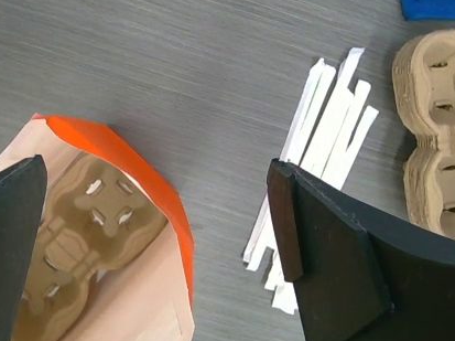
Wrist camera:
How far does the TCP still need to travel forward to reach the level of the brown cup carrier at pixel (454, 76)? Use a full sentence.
Along the gripper's pointing direction, the brown cup carrier at pixel (454, 76) lies ahead of the fingertips by 24.2 centimeters.
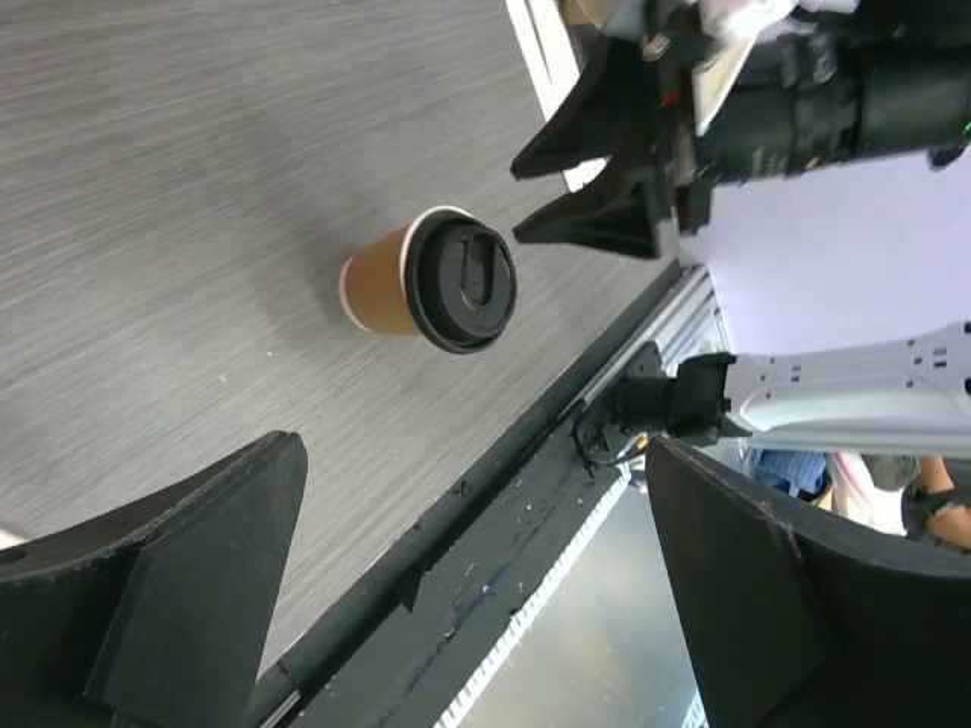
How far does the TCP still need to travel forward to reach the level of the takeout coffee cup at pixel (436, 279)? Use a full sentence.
Along the gripper's pointing direction, the takeout coffee cup at pixel (436, 279) lies ahead of the fingertips by 18.2 centimeters.
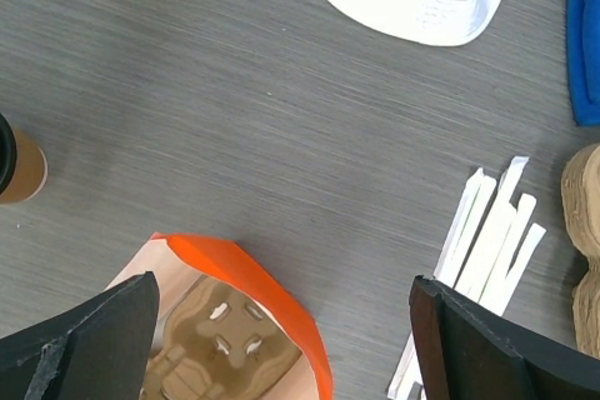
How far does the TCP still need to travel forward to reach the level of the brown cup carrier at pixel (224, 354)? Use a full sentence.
Along the gripper's pointing direction, the brown cup carrier at pixel (224, 354) lies ahead of the fingertips by 11.8 centimeters.
